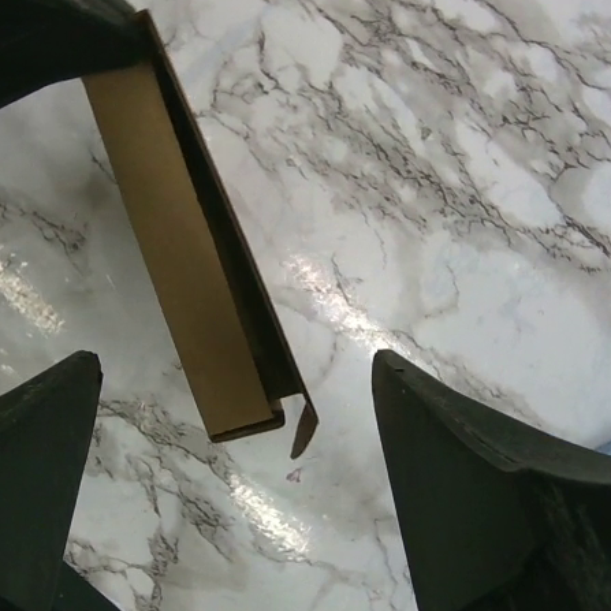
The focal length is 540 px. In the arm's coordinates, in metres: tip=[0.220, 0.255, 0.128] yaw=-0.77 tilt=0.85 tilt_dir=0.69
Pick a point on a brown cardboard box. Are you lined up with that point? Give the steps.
Brown cardboard box: at (228, 336)
Spot straight below the gripper: (226, 349)
Gap right in the picture: about 0.000 m
Gap up in the picture: about 0.004 m
Picture right, in the arm's axes = (cos(yaw), sin(yaw)) = (cos(-0.77), sin(-0.77)) = (0.718, -0.696)
Picture up, in the arm's axes = (-sin(yaw), cos(yaw)) = (0.696, 0.718)
Move = gap right * picture right + gap up * picture up = 0.000 * (0.718, -0.696) + 0.004 * (0.696, 0.718) = (0.003, 0.003) m
New position = tip + move = (0.220, 0.255) + (0.003, 0.003) = (0.223, 0.258) m
Length of the move = sqrt(0.003^2 + 0.003^2) = 0.004 m
Lined up (within 0.02 m)? 0.004 < 0.02, so yes
